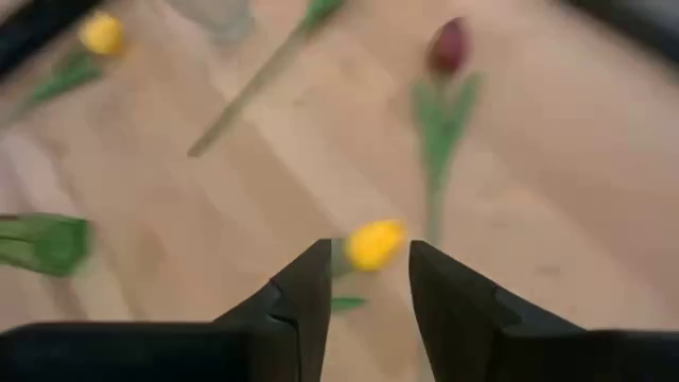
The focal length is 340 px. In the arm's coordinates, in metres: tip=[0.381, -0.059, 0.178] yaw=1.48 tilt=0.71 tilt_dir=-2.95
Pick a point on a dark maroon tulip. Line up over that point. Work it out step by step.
Dark maroon tulip: at (449, 48)
Where the gripper would land: (407, 284)
Offset right in the picture ≈ 0.051 m
Offset up in the picture ≈ 0.203 m
Picture right, in the arm's axes = (cos(yaw), sin(yaw)) = (cos(1.48), sin(1.48)) = (0.091, 0.996)
Picture up, in the arm's axes = (-sin(yaw), cos(yaw)) = (-0.996, 0.091)
Move = offset right × picture right + offset up × picture up = 0.051 × (0.091, 0.996) + 0.203 × (-0.996, 0.091) = (-0.198, 0.069) m
New position = tip + move = (0.381, -0.059) + (-0.198, 0.069) = (0.183, 0.010) m
Distance to move = √((-0.198)² + 0.069²) = 0.210 m
Lined up before moving (within 0.02 m)? 0.210 ≥ 0.02, so no
